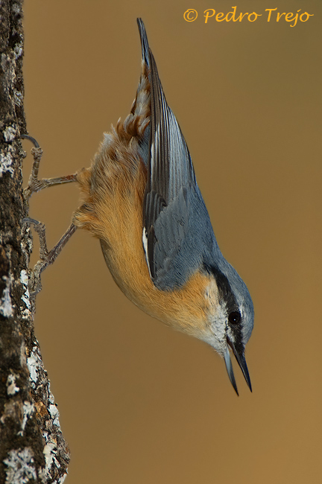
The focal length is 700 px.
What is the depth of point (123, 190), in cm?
25.1
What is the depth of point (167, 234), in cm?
24.7
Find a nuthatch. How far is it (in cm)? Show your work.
Pixel: (159, 224)
Endpoints: (138, 21), (236, 391)
Span in the image = √((236 - 138)² + (391 - 21)²) = 383 px
Actual span ≈ 13.7 cm
Depth = focal length × actual span / span in the image = 700 × 13.7 / 383 = 25.0 cm
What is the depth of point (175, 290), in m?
0.25
